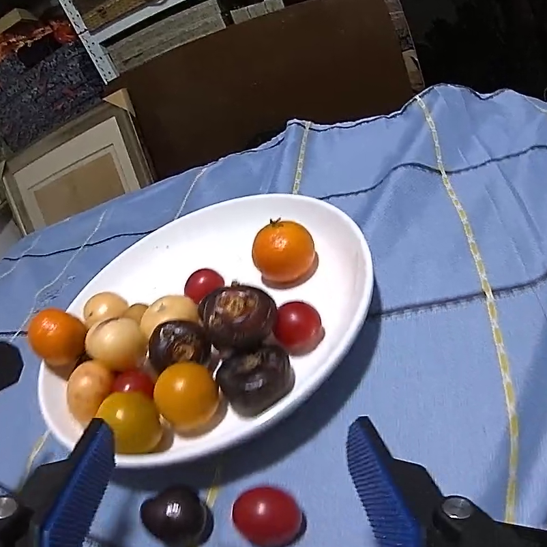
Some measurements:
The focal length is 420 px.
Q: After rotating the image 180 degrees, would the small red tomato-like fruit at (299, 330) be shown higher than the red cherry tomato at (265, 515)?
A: no
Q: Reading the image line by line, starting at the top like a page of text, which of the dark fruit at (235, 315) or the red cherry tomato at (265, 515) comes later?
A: the red cherry tomato
